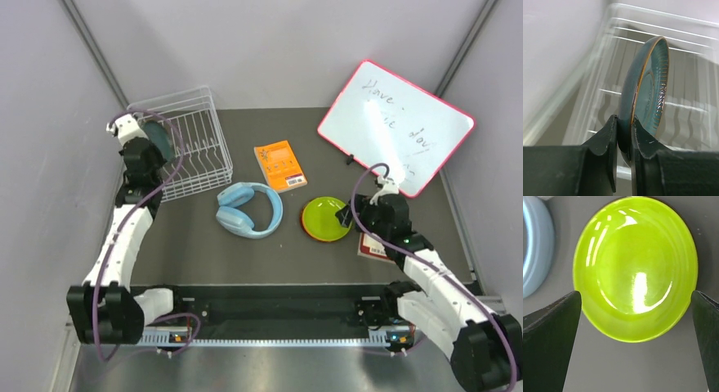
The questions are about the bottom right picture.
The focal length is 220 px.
The distance from the fingertips to the yellow-green plate at (636, 266) is ten centimetres.
